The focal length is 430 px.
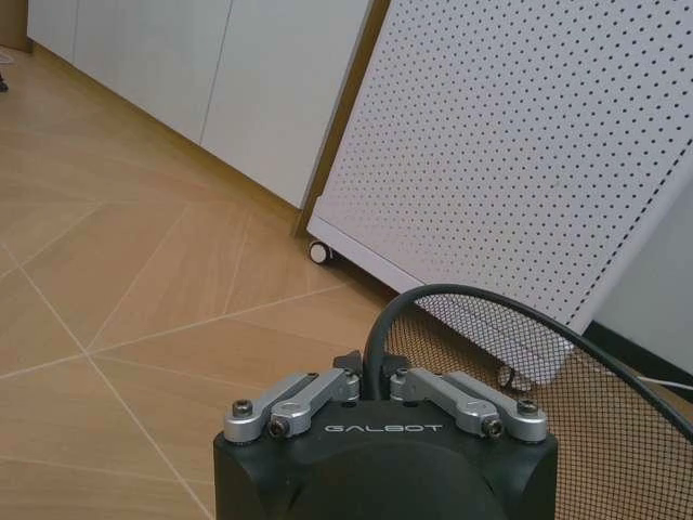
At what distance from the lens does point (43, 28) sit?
5.192ft

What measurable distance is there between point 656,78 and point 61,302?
82.5 cm

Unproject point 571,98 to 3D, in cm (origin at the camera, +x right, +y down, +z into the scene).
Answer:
(32.2, -24.1, 61.0)

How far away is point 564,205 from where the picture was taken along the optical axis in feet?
2.073

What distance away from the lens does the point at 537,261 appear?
0.664 m

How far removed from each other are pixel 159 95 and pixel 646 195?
1.214 m

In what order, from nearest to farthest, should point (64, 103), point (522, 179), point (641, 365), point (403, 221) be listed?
1. point (522, 179)
2. point (403, 221)
3. point (641, 365)
4. point (64, 103)

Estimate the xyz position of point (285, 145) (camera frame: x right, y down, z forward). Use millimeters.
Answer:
(-142, -273, 975)

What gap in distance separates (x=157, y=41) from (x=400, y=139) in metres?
0.857

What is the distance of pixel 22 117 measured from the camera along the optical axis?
109.0 centimetres

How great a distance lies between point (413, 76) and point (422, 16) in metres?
0.095

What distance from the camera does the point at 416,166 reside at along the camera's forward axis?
0.762 m

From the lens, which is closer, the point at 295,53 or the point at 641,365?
the point at 295,53

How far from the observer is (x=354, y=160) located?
2.742 ft

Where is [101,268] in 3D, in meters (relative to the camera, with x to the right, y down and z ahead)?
(-0.373, 0.004, 0.642)

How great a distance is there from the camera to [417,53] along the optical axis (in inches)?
28.89

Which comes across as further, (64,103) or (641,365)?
(64,103)

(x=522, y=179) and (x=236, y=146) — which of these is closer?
(x=522, y=179)

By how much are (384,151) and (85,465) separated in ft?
2.123

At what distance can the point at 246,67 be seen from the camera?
3.328ft

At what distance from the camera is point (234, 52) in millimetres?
1029

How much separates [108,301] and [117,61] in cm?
108.2

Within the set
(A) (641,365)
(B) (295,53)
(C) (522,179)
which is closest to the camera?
(C) (522,179)
